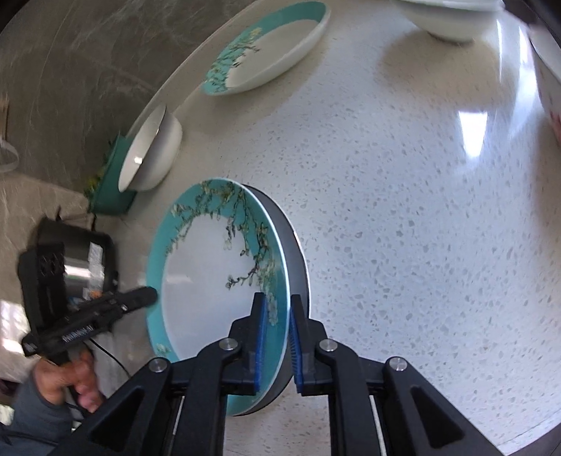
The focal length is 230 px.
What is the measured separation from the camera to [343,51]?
0.18m

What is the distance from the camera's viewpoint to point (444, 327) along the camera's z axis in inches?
3.45

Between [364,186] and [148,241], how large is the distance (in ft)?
0.99

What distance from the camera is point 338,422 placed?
42 mm

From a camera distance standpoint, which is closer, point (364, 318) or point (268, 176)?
point (364, 318)

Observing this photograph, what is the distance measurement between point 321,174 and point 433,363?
0.455 feet

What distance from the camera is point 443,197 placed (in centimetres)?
10.5

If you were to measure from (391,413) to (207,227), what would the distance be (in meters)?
0.19

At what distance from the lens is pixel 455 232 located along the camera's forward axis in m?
0.10

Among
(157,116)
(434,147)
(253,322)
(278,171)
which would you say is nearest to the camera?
(253,322)

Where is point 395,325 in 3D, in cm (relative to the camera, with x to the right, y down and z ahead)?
(6.2, 5.1, 10.3)

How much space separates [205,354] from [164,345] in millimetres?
186

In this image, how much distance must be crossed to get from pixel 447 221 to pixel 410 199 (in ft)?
0.09

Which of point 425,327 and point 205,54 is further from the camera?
point 205,54

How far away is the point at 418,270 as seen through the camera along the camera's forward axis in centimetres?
10.5

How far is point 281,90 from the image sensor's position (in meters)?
0.21

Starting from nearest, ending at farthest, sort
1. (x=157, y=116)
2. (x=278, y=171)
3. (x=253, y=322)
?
(x=253, y=322), (x=278, y=171), (x=157, y=116)

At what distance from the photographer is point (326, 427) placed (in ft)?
0.33

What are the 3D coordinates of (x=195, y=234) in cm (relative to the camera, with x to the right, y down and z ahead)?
(-8.2, 0.5, 21.3)

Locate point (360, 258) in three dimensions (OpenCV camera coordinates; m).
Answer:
(0.046, 0.017, 0.126)

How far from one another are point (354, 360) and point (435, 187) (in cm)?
10.4

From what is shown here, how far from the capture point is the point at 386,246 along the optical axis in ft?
0.39

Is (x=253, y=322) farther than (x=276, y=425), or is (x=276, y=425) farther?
(x=276, y=425)
